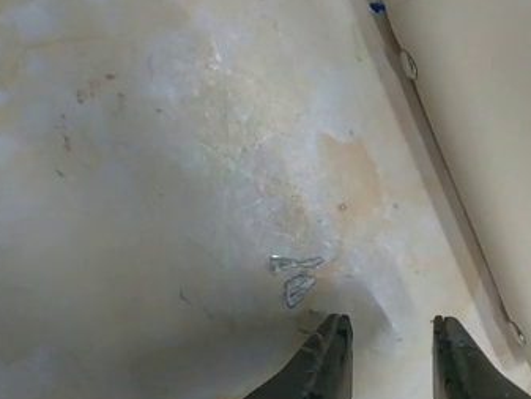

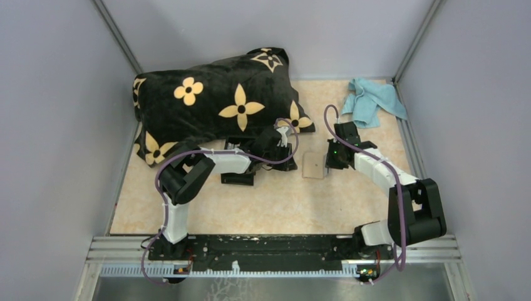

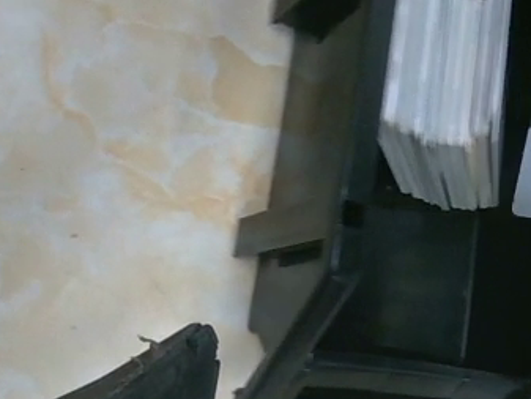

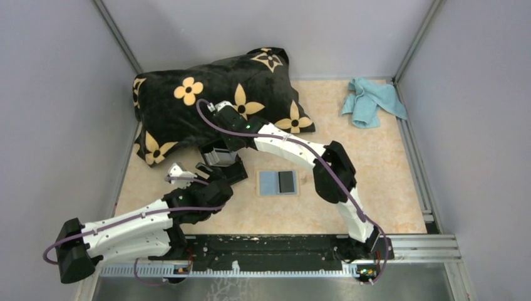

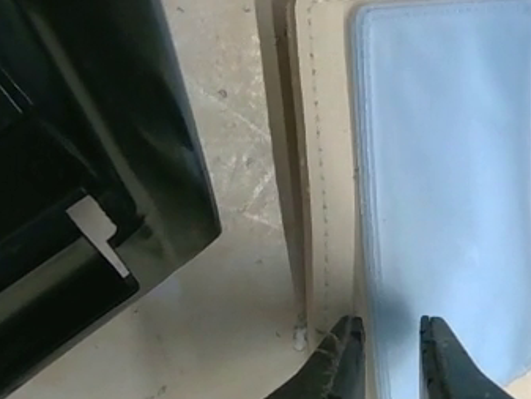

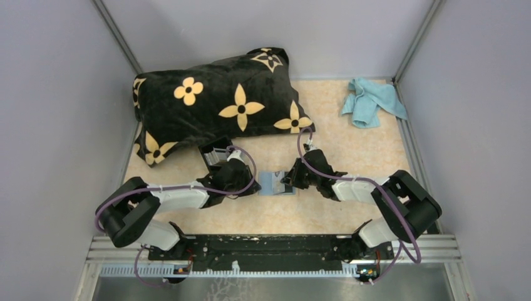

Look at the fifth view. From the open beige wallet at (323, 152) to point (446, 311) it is 0.05 metres.
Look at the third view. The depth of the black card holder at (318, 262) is 0.19 metres.
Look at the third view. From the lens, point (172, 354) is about 0.12 metres away.
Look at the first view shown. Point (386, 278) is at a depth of 0.16 metres.
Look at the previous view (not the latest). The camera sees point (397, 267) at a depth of 0.15 metres.
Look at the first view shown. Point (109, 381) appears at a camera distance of 0.14 metres.
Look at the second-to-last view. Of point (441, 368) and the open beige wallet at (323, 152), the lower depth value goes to point (441, 368).
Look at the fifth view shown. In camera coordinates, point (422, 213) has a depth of 0.14 metres.
